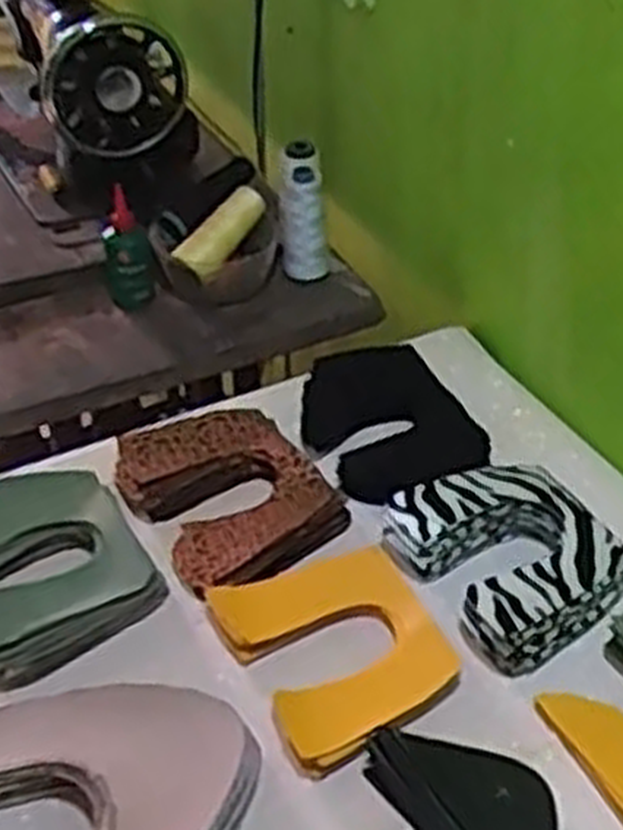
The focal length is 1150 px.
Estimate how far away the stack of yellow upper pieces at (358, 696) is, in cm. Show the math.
Opposite edges: (212, 587), (323, 774)
Physical size ≈ 14.4 cm
Apparent size = √((323 − 212)² + (774 − 587)²) = 217 px
Distance from the camera = focal length × physical size / apparent size = 1150 × 14.4 / 217 = 76.3 cm
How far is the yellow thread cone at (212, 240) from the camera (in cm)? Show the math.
Opposite edges: (187, 269), (262, 196)
Physical size ≈ 10.2 cm
Apparent size = √((262 − 187)² + (269 − 196)²) = 105 px
Distance from the camera = focal length × physical size / apparent size = 1150 × 10.2 / 105 = 111.7 cm
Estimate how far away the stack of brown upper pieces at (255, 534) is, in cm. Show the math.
Opposite edges: (174, 421), (284, 571)
Physical size ≈ 14.2 cm
Apparent size = √((284 − 174)² + (571 − 421)²) = 186 px
Distance from the camera = focal length × physical size / apparent size = 1150 × 14.2 / 186 = 87.8 cm
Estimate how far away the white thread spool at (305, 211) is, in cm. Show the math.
Opposite edges: (300, 139), (307, 283)
Physical size ≈ 14.3 cm
Apparent size = √((307 − 300)² + (283 − 139)²) = 144 px
Distance from the camera = focal length × physical size / apparent size = 1150 × 14.3 / 144 = 114.2 cm
